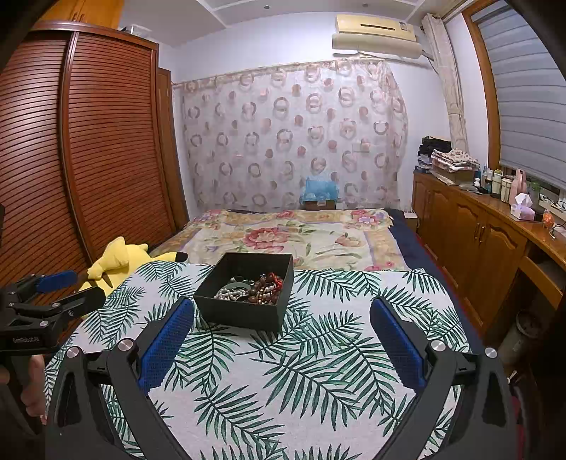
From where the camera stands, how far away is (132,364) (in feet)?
0.190

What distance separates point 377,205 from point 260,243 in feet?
4.650

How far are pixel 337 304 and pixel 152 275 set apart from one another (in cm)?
41.1

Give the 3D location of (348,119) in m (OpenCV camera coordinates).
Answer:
(0.634, -1.133, 1.772)

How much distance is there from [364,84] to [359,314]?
2.143 meters

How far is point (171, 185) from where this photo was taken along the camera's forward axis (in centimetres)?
136.1

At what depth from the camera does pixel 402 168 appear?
1872 millimetres

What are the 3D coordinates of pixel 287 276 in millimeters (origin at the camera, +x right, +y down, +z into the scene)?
(8, 57, 324)

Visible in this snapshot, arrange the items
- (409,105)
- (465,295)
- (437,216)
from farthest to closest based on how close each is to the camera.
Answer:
(409,105)
(437,216)
(465,295)

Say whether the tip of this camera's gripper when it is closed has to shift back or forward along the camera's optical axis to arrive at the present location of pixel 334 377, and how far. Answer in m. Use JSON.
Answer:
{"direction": "forward", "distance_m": 0.087}

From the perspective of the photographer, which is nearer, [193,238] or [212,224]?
[193,238]

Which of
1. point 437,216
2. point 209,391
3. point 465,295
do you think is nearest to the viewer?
point 209,391

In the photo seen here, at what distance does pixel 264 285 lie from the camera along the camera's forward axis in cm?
35.5

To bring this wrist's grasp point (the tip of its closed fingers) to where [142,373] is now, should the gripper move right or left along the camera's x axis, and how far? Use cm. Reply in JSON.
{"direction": "left", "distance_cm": 5.3}

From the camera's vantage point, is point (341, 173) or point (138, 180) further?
point (341, 173)

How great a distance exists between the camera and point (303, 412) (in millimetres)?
179

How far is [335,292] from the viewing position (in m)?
0.356

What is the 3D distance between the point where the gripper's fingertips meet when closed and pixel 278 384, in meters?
0.161

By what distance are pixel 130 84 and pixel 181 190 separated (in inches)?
60.14

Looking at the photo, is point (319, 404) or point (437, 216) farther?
point (437, 216)

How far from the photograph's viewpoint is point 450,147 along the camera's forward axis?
1.415 metres

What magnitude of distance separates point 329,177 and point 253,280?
186.7cm

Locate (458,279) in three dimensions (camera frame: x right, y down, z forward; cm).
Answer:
(122.2, 28.1, 112.5)

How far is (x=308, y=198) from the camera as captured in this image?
2065mm

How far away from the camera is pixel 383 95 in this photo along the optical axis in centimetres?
158.0

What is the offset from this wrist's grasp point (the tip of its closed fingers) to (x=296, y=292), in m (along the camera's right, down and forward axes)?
(0.025, 0.055, 0.239)

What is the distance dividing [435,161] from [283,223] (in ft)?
4.402
